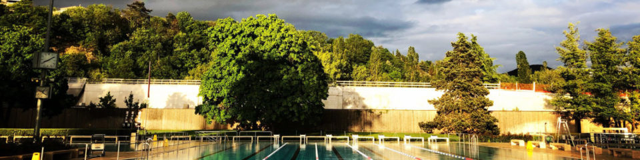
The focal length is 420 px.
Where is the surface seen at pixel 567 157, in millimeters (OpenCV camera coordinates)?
(11477, 3599, 19531)

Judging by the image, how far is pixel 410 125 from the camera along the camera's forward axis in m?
47.5

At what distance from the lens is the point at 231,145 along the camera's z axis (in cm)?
2850

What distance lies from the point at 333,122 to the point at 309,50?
1448 centimetres

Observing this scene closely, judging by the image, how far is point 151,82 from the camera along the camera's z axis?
51562 mm

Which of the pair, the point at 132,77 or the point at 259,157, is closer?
the point at 259,157

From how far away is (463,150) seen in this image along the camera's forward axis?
988 inches

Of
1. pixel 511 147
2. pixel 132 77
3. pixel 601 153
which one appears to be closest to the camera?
pixel 601 153

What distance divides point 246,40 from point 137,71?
4918 centimetres

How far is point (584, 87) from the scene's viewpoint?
41.3 meters

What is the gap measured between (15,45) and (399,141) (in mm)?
38855

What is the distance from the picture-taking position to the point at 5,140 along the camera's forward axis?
15219 mm

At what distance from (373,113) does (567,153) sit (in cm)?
2697

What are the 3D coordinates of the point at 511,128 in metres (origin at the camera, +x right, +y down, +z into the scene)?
(21.53, 5.43, 47.34)

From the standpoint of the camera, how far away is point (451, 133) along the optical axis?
122 feet

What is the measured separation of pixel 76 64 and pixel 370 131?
5374 centimetres

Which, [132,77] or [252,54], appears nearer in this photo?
[252,54]

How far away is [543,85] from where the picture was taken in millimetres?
51125

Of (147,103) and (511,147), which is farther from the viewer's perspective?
(147,103)

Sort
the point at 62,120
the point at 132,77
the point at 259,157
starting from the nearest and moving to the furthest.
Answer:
the point at 259,157, the point at 62,120, the point at 132,77

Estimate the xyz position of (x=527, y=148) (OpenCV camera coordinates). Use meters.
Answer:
(12.80, 4.23, 26.06)

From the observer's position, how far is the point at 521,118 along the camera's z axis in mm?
47531

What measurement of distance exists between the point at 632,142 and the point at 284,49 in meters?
25.6
